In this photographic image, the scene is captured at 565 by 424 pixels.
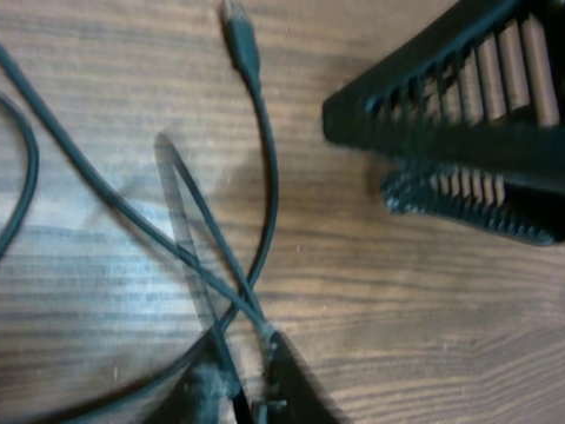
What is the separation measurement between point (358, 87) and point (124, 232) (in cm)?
10.0

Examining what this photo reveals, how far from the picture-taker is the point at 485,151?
95mm

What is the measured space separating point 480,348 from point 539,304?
0.08 m

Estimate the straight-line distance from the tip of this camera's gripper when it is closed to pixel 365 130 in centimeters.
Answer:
6.9

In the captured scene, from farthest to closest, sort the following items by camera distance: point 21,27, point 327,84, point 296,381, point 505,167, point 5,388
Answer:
point 327,84
point 21,27
point 5,388
point 505,167
point 296,381

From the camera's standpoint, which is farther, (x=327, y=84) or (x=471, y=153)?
(x=327, y=84)

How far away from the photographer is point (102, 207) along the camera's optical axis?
0.14 metres

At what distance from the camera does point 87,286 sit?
0.13 metres

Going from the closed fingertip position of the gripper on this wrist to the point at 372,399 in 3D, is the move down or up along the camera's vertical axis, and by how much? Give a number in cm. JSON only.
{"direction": "down", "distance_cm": 5.6}

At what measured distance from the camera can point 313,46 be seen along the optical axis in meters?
0.23

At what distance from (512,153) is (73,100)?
0.494 ft

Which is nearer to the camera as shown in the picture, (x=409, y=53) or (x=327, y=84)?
(x=409, y=53)

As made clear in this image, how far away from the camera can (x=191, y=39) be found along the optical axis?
18.4cm

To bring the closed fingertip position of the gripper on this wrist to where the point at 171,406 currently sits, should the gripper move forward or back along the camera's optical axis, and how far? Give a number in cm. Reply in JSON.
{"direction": "back", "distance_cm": 3.8}

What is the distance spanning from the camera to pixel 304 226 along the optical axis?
191mm

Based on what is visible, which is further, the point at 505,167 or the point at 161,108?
the point at 161,108

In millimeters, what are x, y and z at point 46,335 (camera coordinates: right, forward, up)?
(-80, 123, -42)

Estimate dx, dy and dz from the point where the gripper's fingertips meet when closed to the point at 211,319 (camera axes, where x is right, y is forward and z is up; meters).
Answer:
(-0.020, 0.060, -0.010)

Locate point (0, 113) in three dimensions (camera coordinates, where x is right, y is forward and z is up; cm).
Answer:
(-10.4, 13.1, 3.6)

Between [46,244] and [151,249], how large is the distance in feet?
0.12

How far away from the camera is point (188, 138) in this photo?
0.557ft

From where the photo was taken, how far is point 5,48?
0.14m

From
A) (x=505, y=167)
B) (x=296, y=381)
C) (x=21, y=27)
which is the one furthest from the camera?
(x=21, y=27)

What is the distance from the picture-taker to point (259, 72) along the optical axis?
201 mm

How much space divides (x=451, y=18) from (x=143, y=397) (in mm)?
155

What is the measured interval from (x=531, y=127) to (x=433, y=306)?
0.509 feet

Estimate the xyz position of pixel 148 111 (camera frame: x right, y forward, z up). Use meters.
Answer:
(-0.059, 0.163, 0.044)
